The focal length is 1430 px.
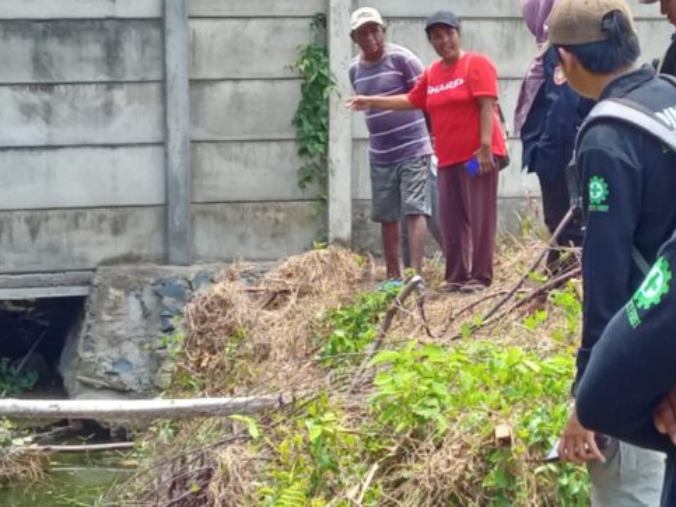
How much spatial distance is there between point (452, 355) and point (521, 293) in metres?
1.73

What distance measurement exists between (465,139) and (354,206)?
2.14 metres

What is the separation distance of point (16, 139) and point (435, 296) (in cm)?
325

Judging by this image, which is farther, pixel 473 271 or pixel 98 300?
pixel 98 300

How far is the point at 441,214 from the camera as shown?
8387 millimetres

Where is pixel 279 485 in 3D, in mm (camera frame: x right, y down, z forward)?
(-219, 865, 5351)

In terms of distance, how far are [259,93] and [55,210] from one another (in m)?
1.61

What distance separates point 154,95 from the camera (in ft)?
32.2

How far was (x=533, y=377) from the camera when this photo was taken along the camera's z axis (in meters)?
5.07

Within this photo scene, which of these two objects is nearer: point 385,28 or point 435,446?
point 435,446

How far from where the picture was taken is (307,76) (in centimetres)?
992

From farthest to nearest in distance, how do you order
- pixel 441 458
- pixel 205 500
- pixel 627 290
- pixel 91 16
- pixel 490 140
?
pixel 91 16 → pixel 490 140 → pixel 205 500 → pixel 441 458 → pixel 627 290

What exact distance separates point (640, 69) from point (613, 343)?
1774 mm

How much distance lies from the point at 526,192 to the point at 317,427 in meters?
5.32

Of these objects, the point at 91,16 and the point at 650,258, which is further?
the point at 91,16

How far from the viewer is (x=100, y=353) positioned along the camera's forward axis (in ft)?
32.4

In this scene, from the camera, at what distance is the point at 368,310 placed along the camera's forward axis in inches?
311

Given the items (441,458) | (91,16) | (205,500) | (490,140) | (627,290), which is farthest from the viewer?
(91,16)

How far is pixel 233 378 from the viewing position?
834 centimetres

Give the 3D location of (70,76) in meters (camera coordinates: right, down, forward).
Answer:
(-1.79, -1.19, 9.70)

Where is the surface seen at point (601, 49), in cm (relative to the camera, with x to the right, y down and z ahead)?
(69, -53, 370)

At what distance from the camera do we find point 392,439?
5116mm

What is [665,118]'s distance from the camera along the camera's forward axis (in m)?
3.50
